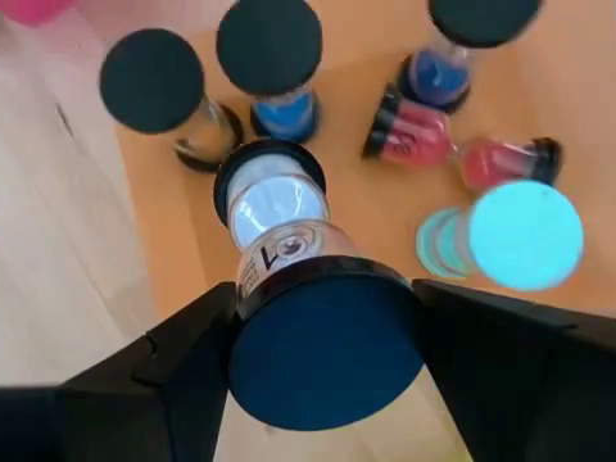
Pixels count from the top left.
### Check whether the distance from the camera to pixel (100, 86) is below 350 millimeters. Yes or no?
yes

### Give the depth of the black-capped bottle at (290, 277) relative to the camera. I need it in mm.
84 millimeters

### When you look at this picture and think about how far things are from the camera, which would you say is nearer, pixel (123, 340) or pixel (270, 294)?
pixel (270, 294)

